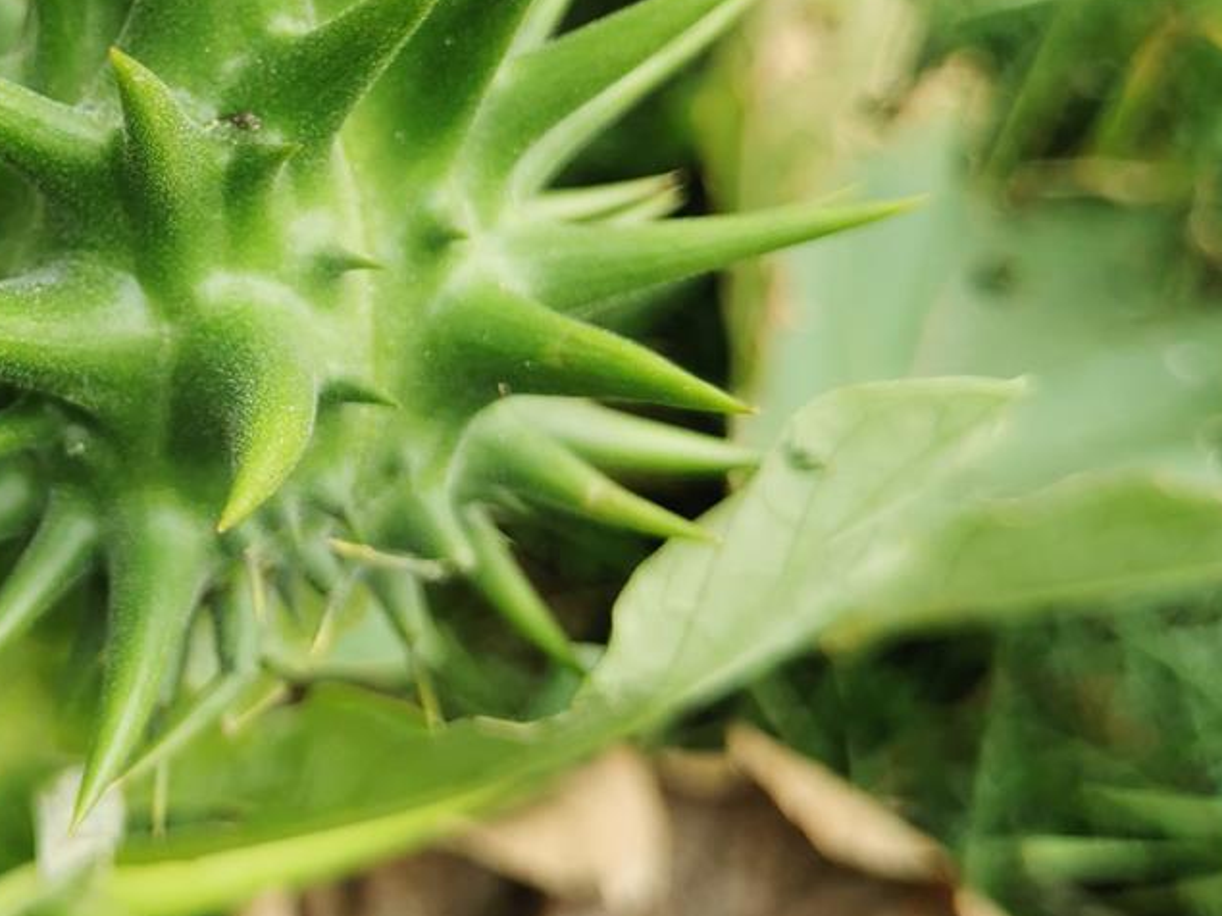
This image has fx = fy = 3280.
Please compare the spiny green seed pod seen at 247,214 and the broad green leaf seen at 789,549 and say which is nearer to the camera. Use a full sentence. The nearer to the camera, of the spiny green seed pod seen at 247,214 and the broad green leaf seen at 789,549, is the spiny green seed pod.
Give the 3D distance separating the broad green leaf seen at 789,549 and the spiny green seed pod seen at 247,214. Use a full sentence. The actual distance between the broad green leaf seen at 789,549 and the spiny green seed pod seen at 247,214 is close to 0.044 meters.
